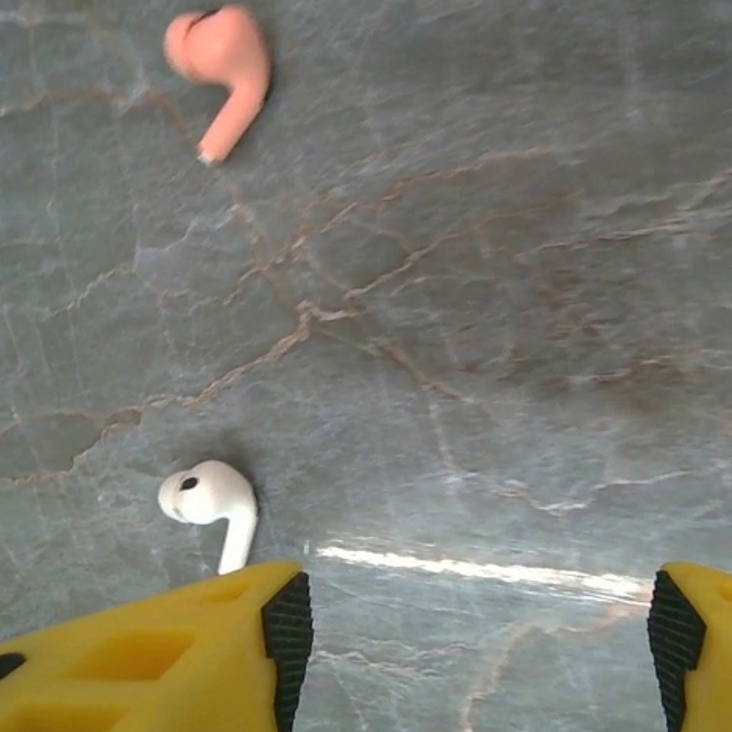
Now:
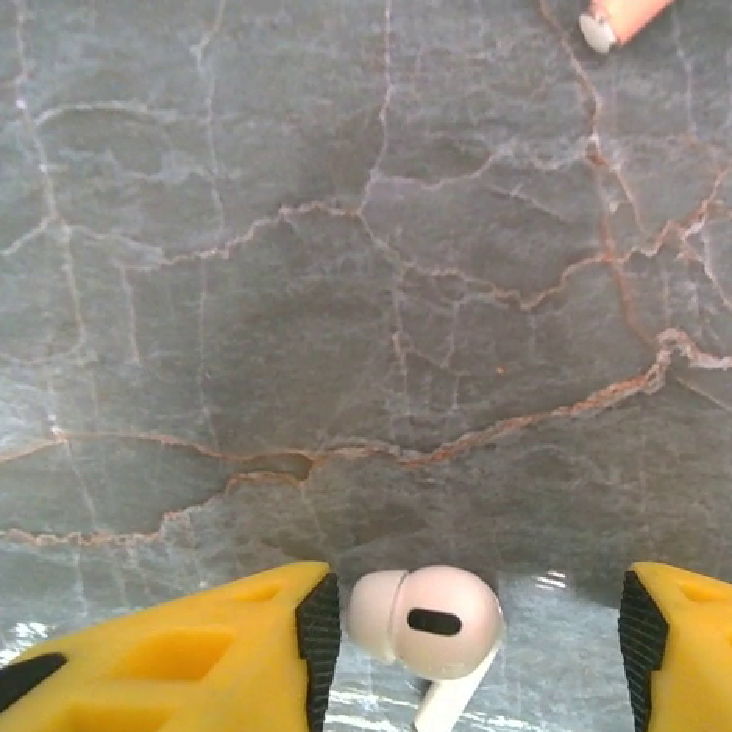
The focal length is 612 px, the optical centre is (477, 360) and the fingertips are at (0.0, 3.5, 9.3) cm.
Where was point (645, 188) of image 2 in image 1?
[267, 226]
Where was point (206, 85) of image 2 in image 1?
[55, 222]
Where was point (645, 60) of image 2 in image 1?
[248, 162]
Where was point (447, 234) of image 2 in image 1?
[178, 272]
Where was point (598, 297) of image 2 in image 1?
[260, 290]
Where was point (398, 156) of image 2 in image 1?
[146, 238]
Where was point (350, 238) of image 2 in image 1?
[133, 284]
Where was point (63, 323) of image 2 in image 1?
[11, 356]
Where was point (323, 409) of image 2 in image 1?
[140, 381]
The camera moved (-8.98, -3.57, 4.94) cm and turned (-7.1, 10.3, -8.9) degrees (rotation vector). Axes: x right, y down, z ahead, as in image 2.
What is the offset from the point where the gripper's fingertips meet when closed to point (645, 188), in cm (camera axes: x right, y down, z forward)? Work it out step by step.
Match in image 1: (267, 226)
Lens distortion: small
With the camera's turn undone = (267, 226) rotated by (7.1, -10.3, 8.9) degrees = (156, 85)
Shift in x = 156 - 645 = -489 px
Pixels from centre = 156 - 477 = -321 px
Depth = (focal length * move right - pixels from centre * move ahead) / shift = (612 * (-8.98) - (-321) * 4.94) / (-489) = (-5495.76 - (-1585.74)) / (-489) = -3910.02 / (-489) = 8.0 cm
Right of the camera = (x - centre x) * depth / focal length = (645 - 477) * 8.0 / 612 = 2.2 cm
Down from the camera = (y - centre y) * depth / focal length = (188 - 360) * 8.0 / 612 = -2.2 cm
From the fingertips = (right, down, depth) - fingertips = (2.2, -2.2, 8.0) - (0.0, 3.5, 9.3) = (2.2, -5.7, -1.3) cm
Between the fingers? no
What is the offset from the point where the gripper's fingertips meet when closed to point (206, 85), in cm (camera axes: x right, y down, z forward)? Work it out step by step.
Match in image 1: (55, 222)
Lens distortion: small
With the camera's turn undone = (55, 222) rotated by (7.1, -10.3, 8.9) degrees = (-119, 21)
Shift in x = -119 - 206 = -325 px
Pixels from centre = -119 - 477 = -596 px
Depth = (focal length * move right - pixels from centre * move ahead) / shift = (612 * (-8.98) - (-596) * 4.94) / (-325) = (-5495.76 - (-2944.24)) / (-325) = -2551.52 / (-325) = 7.9 cm
Right of the camera = (x - centre x) * depth / focal length = (206 - 477) * 7.9 / 612 = -3.5 cm
Down from the camera = (y - centre y) * depth / focal length = (85 - 360) * 7.9 / 612 = -3.5 cm
From the fingertips = (right, down, depth) - fingertips = (-3.5, -3.5, 7.9) - (0.0, 3.5, 9.3) = (-3.5, -7.0, -1.4) cm
Between the fingers? no
